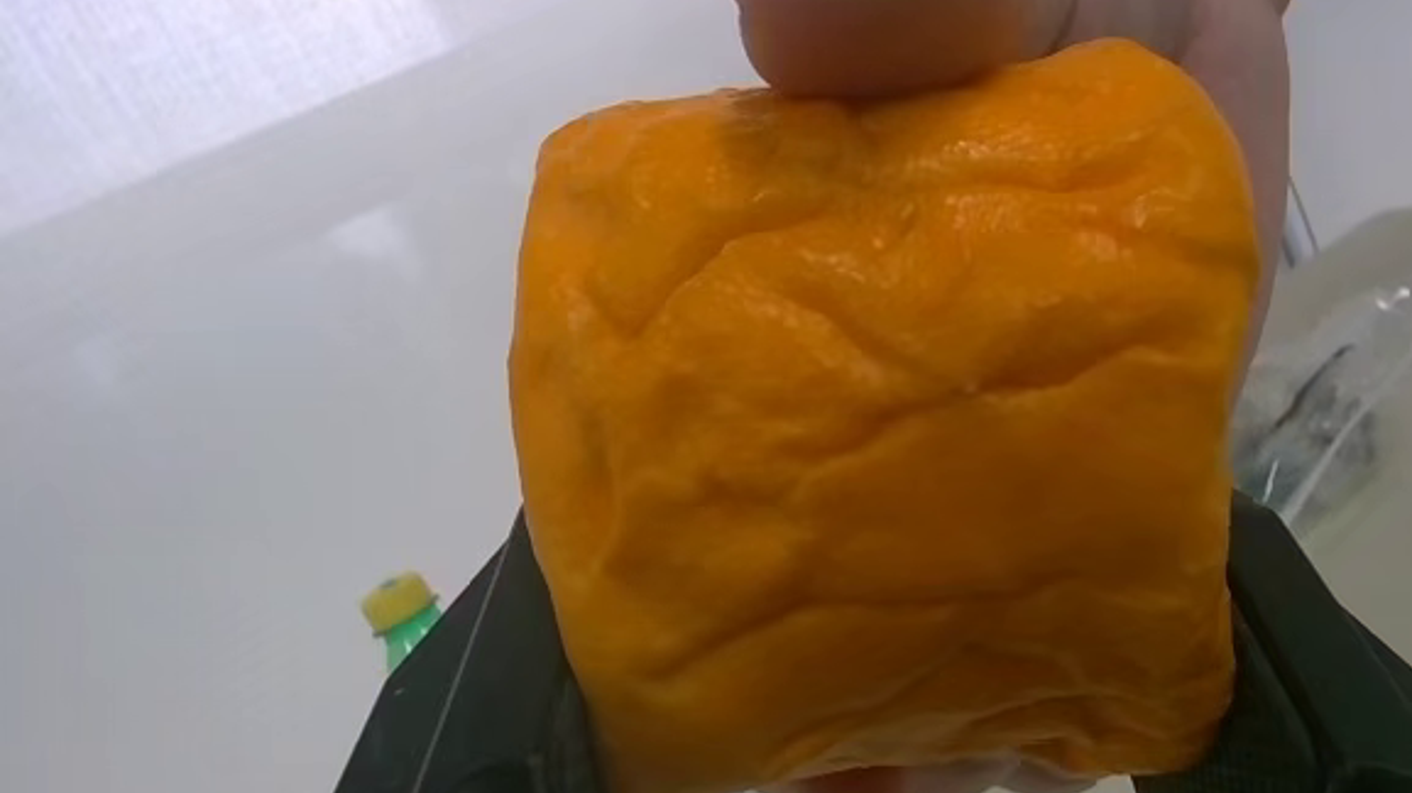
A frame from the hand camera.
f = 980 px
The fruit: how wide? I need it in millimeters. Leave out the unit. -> 49
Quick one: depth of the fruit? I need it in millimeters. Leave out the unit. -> 63
